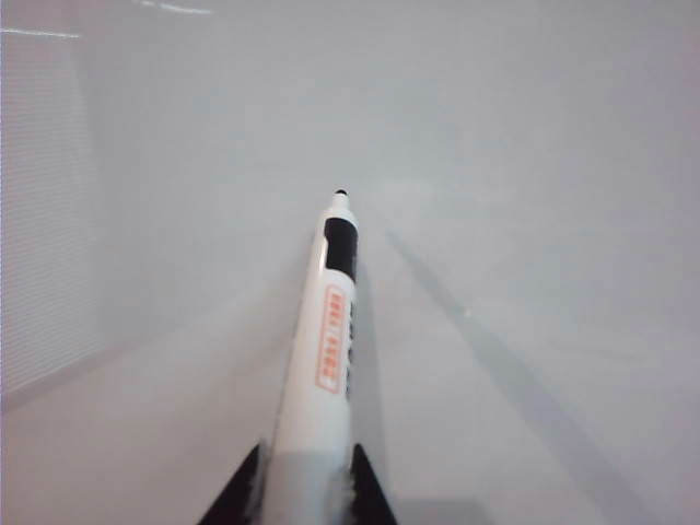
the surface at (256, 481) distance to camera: 9 cm.
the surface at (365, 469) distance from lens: 9 cm.
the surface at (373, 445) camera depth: 23 cm.
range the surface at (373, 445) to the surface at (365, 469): 15 cm.
